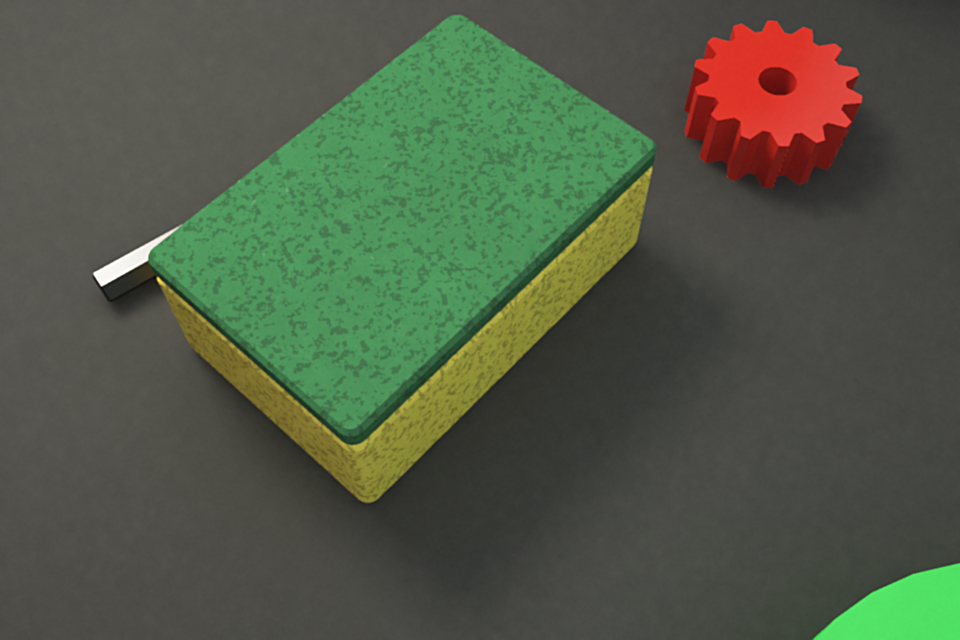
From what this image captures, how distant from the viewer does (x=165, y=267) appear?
0.210m

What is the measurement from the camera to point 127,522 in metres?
0.222

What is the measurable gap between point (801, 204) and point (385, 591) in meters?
0.138

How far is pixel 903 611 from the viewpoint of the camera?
0.618 ft

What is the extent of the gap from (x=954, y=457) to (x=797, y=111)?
0.291 feet

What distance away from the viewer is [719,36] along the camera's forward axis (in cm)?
29.2

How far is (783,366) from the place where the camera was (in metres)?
0.240

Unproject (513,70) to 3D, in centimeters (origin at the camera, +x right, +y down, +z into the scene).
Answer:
(0.7, -5.6, 23.6)

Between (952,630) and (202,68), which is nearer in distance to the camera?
(952,630)

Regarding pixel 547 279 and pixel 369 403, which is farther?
pixel 547 279

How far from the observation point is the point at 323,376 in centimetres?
19.8

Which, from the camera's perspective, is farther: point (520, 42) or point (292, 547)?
point (520, 42)

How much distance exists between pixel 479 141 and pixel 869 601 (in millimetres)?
118

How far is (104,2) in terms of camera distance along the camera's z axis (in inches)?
11.78

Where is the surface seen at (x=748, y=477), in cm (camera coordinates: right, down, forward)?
(5.7, 3.4, 22.7)

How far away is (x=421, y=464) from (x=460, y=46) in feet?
0.308

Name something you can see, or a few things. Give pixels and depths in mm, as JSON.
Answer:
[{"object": "sponge", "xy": [407, 249], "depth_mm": 212}]

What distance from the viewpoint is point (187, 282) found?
208 mm
